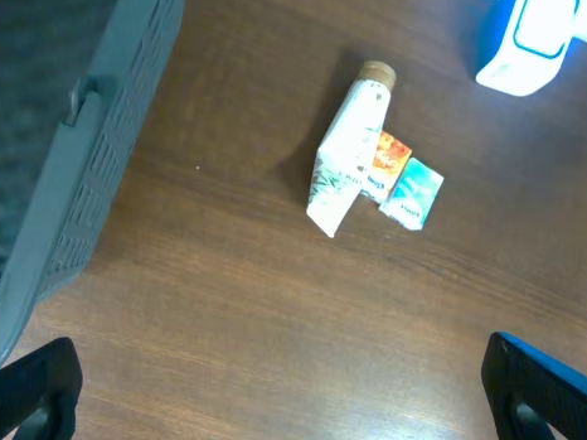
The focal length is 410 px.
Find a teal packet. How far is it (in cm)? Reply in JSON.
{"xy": [407, 204], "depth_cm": 48.8}
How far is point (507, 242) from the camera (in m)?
0.544
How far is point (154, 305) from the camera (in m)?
0.441
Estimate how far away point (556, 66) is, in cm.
52.3
